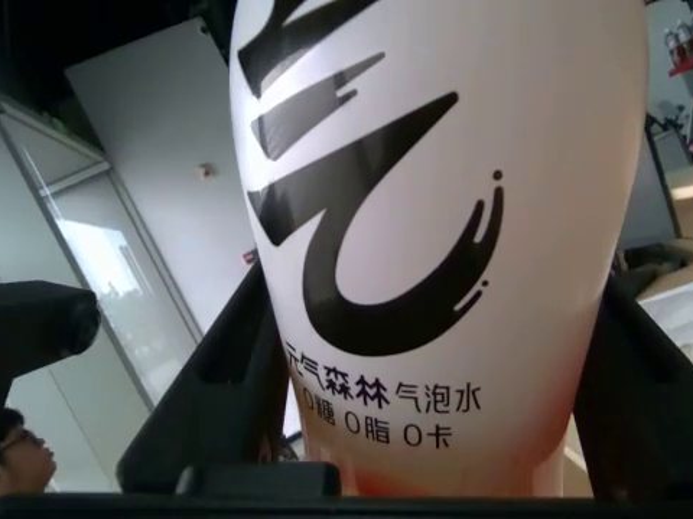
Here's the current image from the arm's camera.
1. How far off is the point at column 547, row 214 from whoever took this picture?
6.2 centimeters.
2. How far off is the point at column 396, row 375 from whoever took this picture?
7.4 centimeters.
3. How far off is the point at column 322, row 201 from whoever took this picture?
6.7 centimeters.
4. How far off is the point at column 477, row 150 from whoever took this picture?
5.8 centimeters.
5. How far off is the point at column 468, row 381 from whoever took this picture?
7.3 centimeters.
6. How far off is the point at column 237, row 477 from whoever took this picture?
6.3 centimeters.
